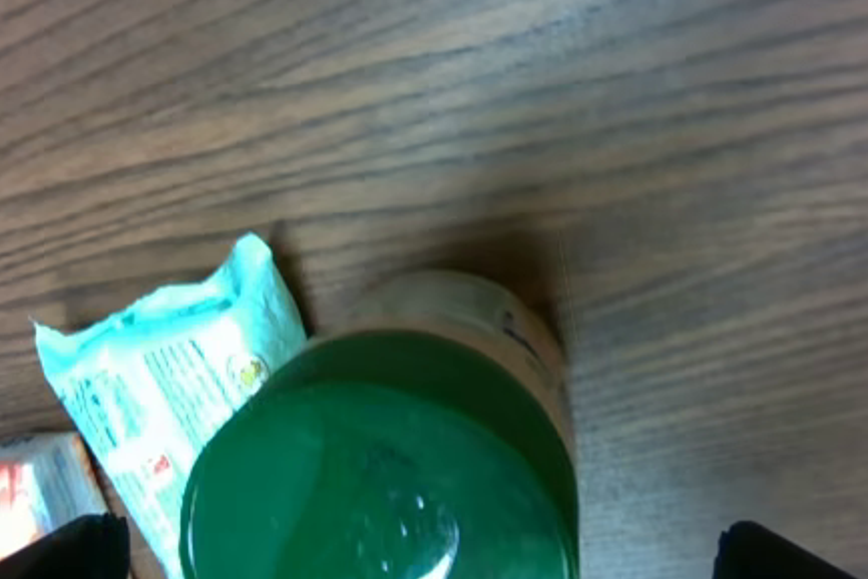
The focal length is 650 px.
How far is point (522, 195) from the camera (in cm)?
16.6
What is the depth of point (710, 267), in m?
0.162
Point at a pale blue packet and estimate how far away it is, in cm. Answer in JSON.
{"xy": [155, 373], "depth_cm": 17.0}
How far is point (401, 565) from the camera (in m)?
0.102
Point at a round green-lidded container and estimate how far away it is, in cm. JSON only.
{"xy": [381, 555], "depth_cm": 10.2}
